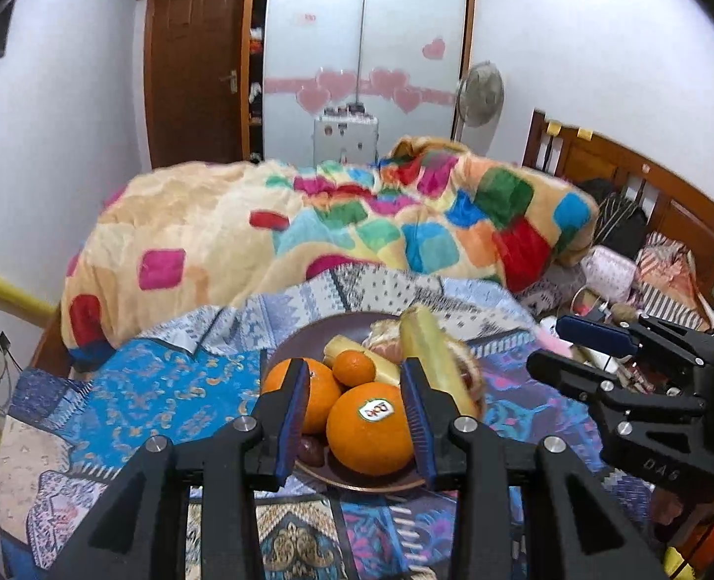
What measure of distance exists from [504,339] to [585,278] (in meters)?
0.612

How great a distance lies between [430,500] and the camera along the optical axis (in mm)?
183

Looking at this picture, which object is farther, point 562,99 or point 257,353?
point 562,99

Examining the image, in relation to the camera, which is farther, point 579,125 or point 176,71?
point 176,71

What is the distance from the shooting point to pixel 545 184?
22.60 inches

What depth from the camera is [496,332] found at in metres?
0.330

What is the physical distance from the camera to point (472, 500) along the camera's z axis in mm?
50

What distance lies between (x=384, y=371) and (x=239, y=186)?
2.300ft

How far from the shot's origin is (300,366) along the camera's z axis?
0.114 meters

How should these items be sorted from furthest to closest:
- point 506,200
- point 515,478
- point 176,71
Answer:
point 176,71, point 506,200, point 515,478

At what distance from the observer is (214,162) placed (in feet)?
7.197

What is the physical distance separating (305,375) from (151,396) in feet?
0.752

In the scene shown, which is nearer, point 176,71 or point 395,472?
point 395,472

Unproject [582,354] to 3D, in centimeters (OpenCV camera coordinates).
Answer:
(53.2, 15.2, 56.3)

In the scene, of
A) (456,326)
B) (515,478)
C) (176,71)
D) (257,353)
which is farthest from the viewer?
(176,71)

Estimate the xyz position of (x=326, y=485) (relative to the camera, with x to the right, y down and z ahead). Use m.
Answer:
(-0.023, 0.146, 0.193)

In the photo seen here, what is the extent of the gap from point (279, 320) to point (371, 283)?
145mm

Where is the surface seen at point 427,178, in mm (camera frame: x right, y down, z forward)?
(217, -340, 871)

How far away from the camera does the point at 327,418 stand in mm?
202

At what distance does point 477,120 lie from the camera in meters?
1.530

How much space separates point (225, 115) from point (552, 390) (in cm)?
261.6

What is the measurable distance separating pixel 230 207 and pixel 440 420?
0.653 meters

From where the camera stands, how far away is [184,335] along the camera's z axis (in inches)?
14.02
